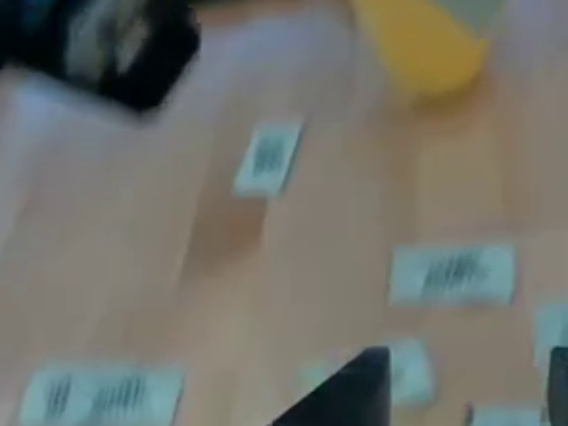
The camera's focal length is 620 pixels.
The 3D distance between the spot at pixel (75,348) and the spot at pixel (125,14) comes to 0.23 metres.
In the real scene, the spot at pixel (27,267) and the spot at pixel (338,81) are separated by 0.24 metres, point to point.
Along the camera's viewing axis, the spot at pixel (125,14) is 0.19 metres out.
